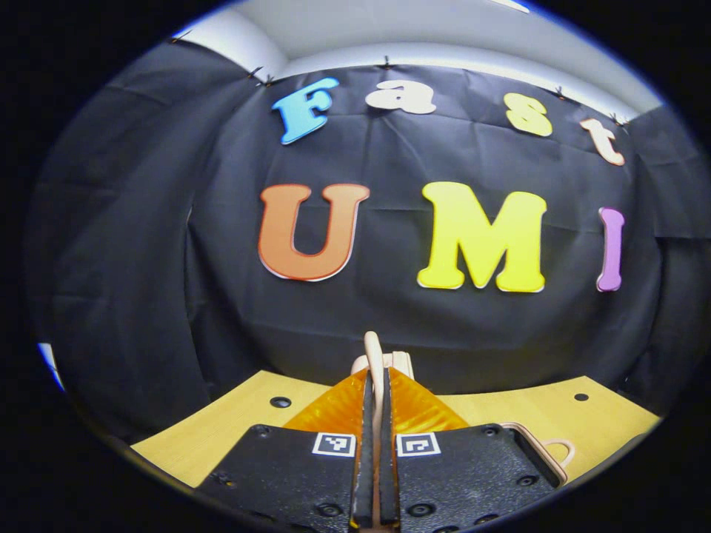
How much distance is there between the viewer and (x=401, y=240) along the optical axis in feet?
1.751

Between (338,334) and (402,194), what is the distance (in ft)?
1.364

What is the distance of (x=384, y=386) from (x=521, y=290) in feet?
1.709

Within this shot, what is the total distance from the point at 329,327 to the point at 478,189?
534 mm

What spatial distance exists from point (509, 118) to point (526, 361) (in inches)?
33.06

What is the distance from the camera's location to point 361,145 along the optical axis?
0.581m

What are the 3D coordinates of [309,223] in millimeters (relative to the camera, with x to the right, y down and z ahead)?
(-118, -123, 584)

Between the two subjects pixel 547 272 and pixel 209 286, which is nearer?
pixel 547 272

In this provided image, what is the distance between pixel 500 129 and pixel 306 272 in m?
0.739

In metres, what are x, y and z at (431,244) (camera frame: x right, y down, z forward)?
(0.173, -0.058, 0.516)

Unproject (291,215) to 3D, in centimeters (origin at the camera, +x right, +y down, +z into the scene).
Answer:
(-17.2, -15.2, 59.5)

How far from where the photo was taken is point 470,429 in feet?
0.181

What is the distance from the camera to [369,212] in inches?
21.88

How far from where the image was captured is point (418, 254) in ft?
1.714

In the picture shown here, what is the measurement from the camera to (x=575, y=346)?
1.359ft

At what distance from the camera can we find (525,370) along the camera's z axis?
0.452 metres

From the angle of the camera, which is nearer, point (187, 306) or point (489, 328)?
point (489, 328)

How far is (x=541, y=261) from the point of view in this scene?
1.484 feet

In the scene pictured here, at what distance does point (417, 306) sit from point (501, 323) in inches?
8.48

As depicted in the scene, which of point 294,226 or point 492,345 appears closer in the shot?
point 492,345

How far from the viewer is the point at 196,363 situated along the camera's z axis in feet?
1.842
